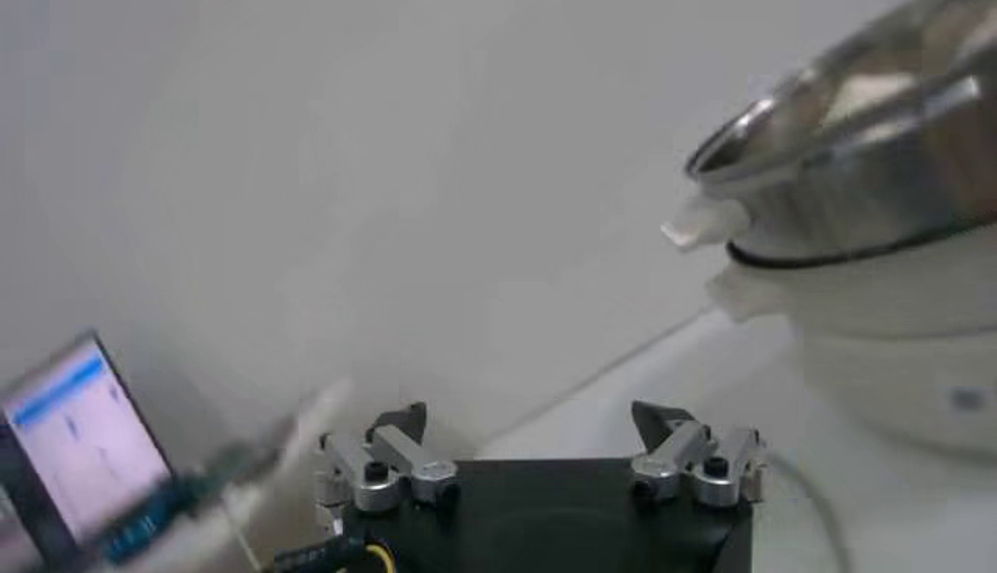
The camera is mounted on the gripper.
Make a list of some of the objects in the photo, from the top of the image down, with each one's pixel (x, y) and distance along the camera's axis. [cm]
- stainless steel pot: [885, 142], 22.9 cm
- white electric cooker: [854, 203], 25.1 cm
- laptop: [78, 455], 70.9 cm

